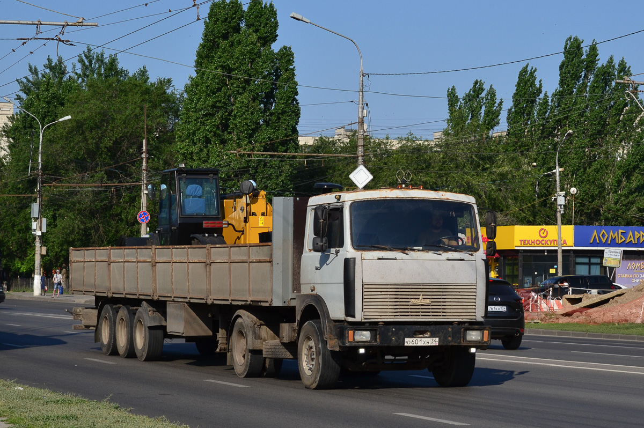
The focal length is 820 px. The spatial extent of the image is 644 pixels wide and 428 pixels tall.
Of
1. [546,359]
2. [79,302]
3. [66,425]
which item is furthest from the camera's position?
[79,302]

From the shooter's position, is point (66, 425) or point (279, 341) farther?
point (279, 341)

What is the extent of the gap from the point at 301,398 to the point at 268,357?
5.58 ft

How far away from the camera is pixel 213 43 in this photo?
52.6 m

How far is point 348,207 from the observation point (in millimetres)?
10828

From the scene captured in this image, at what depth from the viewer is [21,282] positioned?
7244 cm

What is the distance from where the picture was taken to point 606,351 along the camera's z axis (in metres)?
19.0

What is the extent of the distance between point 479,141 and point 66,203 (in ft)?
103

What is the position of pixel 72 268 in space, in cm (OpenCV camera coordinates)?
(-592, 131, 1958)

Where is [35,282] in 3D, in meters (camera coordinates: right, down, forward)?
(-18.43, 4.40, 53.00)

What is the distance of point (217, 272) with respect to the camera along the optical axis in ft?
43.2

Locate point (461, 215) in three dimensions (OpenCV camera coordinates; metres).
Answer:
(1.89, 0.02, 11.21)

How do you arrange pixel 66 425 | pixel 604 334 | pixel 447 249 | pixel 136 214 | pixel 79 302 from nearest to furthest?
pixel 66 425, pixel 447 249, pixel 604 334, pixel 79 302, pixel 136 214

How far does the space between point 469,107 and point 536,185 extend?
1068cm

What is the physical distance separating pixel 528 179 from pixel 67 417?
55.7 meters

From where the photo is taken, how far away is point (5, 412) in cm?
855

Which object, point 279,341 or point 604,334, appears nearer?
point 279,341

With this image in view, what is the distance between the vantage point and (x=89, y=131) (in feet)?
202

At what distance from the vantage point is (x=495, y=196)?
59625mm

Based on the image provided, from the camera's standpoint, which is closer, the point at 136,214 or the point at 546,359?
the point at 546,359

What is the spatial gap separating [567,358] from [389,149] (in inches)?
1812

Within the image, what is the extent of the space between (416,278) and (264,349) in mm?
2827

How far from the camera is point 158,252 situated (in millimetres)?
15391
